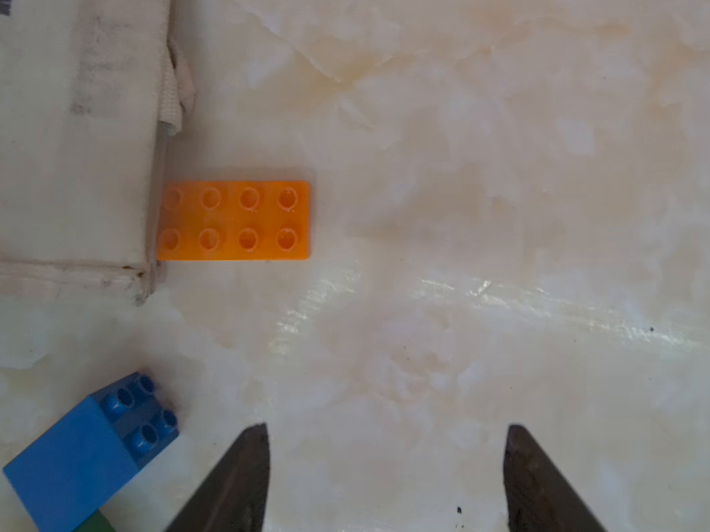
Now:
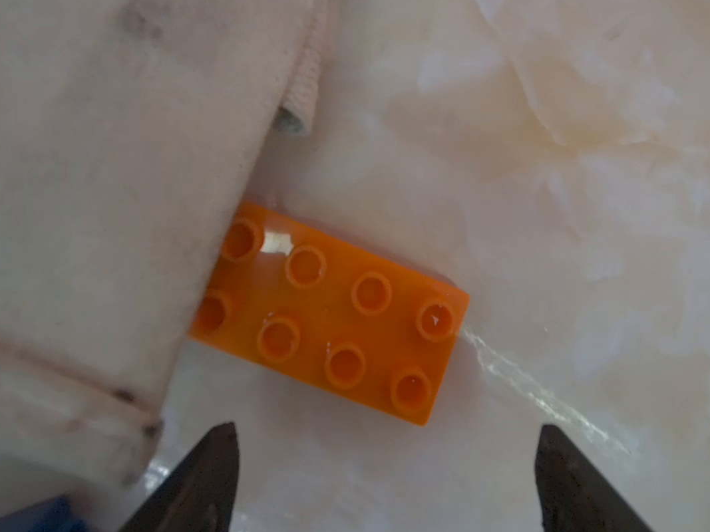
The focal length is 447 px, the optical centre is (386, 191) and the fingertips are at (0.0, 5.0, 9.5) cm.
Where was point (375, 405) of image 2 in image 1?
[273, 256]
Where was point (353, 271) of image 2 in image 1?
[236, 191]
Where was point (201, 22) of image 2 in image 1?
[107, 97]
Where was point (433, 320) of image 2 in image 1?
[287, 199]
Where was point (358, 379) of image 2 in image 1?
[256, 245]
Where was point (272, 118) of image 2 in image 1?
[156, 126]
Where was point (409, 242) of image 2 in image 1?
[271, 169]
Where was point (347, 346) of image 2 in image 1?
[244, 230]
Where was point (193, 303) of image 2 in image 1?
[143, 217]
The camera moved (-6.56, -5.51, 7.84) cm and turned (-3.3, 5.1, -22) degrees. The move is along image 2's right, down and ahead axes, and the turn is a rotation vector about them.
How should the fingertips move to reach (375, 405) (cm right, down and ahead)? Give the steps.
Same point in image 1: (273, 256)
Lens distortion: small
Corrected for the turn = (273, 256) rotated by (3.3, -5.1, 22) degrees = (219, 176)
Disparity in y = 176 - 405 = -229 px
Pixels from centre = 176 - 191 = -15 px
Depth = (focal length · move down - pixels from centre · move ahead) / disparity = (447 · (-5.51) - (-15) · 7.84) / (-229) = (-2462.97 - (-117.6)) / (-229) = -2345.37 / (-229) = 10.2 cm
Right of the camera ≈ -0.2 cm
Down from the camera ≈ 4.6 cm
Offset = (right, down, depth) - fingertips = (-0.2, 4.6, 10.2) - (0.0, 5.0, 9.5) = (-0.2, -0.4, 0.7) cm
Is that point where the fingertips would close? maybe
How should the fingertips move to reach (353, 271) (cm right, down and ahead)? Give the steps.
Same point in image 1: (236, 191)
Lens distortion: small
Corrected for the turn = (236, 191) rotated by (3.3, -5.1, 22) degrees = (207, 99)
Disparity in y = 99 - 271 = -172 px
Pixels from centre = 99 - 191 = -92 px
Depth = (focal length · move down - pixels from centre · move ahead) / disparity = (447 · (-5.51) - (-92) · 7.84) / (-172) = (-2462.97 - (-721.28)) / (-172) = -1741.69 / (-172) = 10.1 cm
Right of the camera = (x - centre x) · depth / focal length = (353 - 386) · 10.1 / 447 = -0.7 cm
Down from the camera = (y - centre y) · depth / focal length = (271 - 191) · 10.1 / 447 = 1.8 cm
Offset = (right, down, depth) - fingertips = (-0.7, 1.8, 10.1) - (0.0, 5.0, 9.5) = (-0.7, -3.2, 0.6) cm
Is that point where the fingertips would close? no
